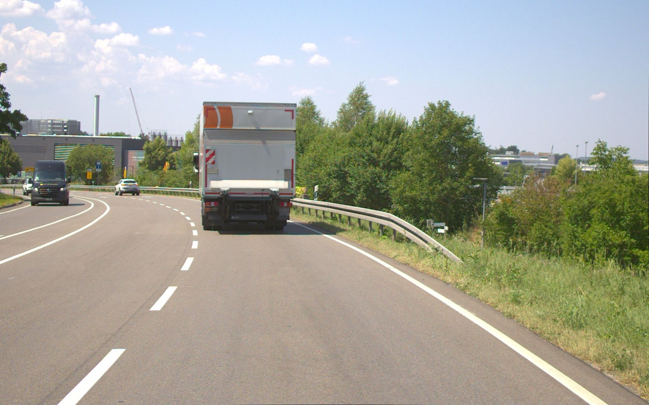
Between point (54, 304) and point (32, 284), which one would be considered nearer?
point (54, 304)

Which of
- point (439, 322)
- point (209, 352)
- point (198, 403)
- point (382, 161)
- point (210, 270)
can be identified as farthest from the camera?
point (382, 161)

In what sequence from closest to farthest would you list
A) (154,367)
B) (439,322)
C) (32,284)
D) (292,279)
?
1. (154,367)
2. (439,322)
3. (32,284)
4. (292,279)

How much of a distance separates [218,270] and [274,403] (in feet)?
38.6

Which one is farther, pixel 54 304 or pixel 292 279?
pixel 292 279

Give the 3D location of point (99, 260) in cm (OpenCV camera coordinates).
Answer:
(-421, 116, 2188)

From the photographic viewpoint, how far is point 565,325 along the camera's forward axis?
1229 centimetres

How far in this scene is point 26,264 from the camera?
67.7ft

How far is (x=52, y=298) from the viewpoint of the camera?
15.0 m

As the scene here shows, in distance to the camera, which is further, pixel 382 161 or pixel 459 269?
pixel 382 161

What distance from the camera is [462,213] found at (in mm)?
69257

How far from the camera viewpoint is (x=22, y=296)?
593 inches

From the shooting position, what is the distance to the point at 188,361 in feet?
32.4

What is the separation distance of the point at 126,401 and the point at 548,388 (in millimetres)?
3150

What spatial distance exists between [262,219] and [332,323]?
1863 centimetres

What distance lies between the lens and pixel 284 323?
41.7 ft

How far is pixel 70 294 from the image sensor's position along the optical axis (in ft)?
51.3

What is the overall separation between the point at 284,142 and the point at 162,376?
2203 cm

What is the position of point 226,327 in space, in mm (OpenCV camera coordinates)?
(-1014, 1350, 12217)

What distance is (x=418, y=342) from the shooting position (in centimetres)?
1116

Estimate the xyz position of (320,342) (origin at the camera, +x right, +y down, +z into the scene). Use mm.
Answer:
(-12, 1373, 11090)

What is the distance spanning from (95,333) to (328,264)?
10.3 metres

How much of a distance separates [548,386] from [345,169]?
225ft
